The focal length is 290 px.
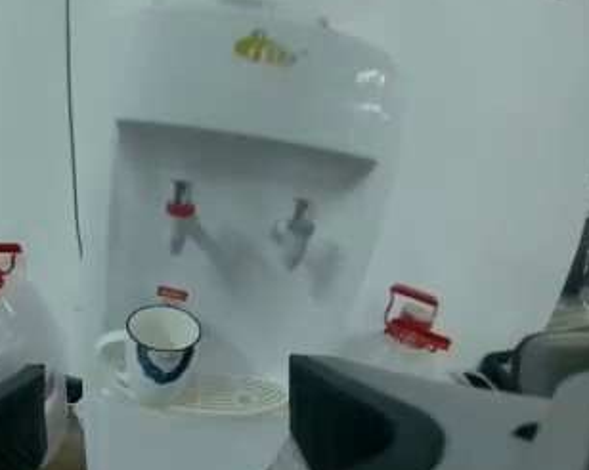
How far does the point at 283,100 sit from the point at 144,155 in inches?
5.02

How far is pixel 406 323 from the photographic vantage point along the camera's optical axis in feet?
1.689

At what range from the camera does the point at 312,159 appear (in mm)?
273

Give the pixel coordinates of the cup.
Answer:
(157, 348)

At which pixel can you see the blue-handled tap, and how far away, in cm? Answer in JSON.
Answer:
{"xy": [295, 232], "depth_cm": 26.6}

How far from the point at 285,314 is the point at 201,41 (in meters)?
0.290

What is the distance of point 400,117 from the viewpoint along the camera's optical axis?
0.276 meters

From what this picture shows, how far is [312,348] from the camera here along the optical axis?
0.356 metres

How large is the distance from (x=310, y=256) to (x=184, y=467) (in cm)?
31.5

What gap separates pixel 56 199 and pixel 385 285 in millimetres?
726

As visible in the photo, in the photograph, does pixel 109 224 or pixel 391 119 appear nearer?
pixel 109 224

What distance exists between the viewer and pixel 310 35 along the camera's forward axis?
0.223m

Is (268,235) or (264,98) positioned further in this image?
(268,235)

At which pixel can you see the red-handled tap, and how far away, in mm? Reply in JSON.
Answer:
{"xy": [182, 209], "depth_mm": 221}

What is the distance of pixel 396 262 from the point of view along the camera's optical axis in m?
0.701

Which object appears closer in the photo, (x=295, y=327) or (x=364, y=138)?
(x=364, y=138)

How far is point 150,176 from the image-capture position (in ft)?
0.741

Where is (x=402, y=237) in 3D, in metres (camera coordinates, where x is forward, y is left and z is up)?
(0.685, -0.241, -0.007)

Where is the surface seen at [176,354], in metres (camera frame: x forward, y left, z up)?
(0.239, 0.099, -0.112)

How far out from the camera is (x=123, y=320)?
10.48 inches
